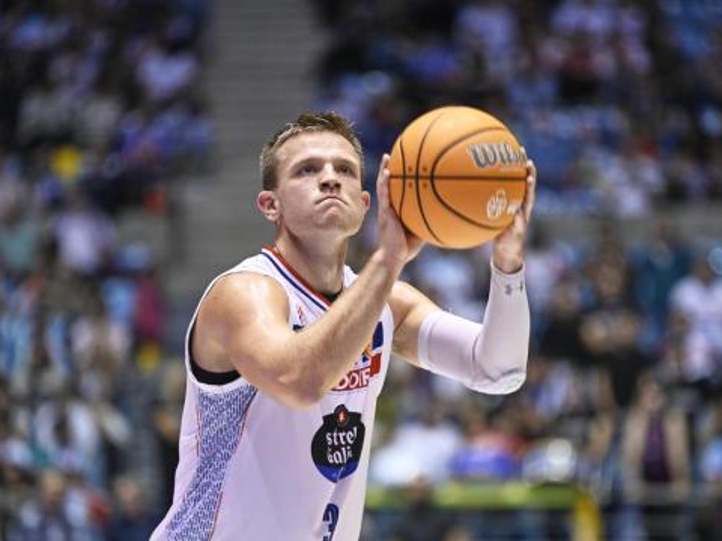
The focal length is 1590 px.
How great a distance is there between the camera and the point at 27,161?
73.4 ft

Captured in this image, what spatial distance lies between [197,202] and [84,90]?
105 inches

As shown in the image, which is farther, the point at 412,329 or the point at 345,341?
the point at 412,329

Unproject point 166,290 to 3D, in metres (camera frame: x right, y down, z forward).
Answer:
(-2.53, 0.26, 20.81)

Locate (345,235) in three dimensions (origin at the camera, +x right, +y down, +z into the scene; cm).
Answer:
(-5, -12, 545)

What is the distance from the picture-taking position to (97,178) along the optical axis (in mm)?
21547

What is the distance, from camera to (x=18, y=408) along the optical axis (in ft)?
55.6

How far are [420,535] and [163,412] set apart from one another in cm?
346

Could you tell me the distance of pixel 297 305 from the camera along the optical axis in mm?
5485

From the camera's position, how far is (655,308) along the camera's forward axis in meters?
18.1

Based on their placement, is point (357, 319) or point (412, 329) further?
point (412, 329)

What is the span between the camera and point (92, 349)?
1781 centimetres

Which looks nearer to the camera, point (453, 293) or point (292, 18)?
point (453, 293)

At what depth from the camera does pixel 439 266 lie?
18450 mm

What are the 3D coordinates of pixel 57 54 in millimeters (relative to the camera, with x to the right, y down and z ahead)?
(-4510, -3213, 23872)

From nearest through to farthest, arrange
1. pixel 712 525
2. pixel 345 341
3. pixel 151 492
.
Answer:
pixel 345 341
pixel 712 525
pixel 151 492

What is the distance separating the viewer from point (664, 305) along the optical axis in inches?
711

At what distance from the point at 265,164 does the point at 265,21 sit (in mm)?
19166

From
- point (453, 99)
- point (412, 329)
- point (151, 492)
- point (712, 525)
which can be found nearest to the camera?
point (412, 329)

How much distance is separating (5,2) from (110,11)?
83.5 inches

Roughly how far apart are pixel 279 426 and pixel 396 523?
10094 mm

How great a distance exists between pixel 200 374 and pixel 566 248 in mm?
13992

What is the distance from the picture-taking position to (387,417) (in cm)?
1666
